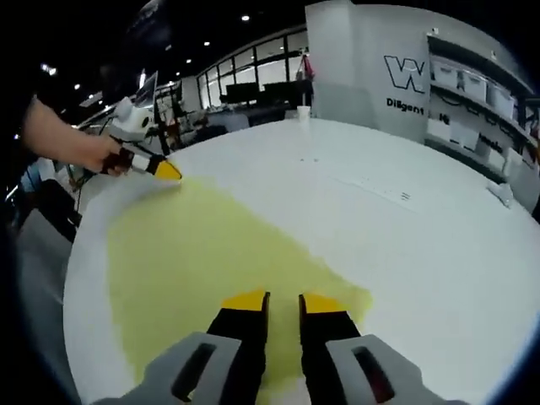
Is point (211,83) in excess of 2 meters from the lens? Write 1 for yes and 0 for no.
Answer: 1
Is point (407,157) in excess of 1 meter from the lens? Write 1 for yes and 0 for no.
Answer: 0
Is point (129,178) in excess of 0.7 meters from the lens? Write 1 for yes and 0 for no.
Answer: 0
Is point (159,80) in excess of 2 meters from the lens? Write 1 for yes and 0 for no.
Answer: 1
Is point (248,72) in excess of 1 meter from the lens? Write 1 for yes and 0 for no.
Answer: 1
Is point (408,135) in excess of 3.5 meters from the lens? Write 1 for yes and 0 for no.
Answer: 0
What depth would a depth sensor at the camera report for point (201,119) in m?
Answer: 3.92 meters.
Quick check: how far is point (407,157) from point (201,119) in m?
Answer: 4.84 meters.
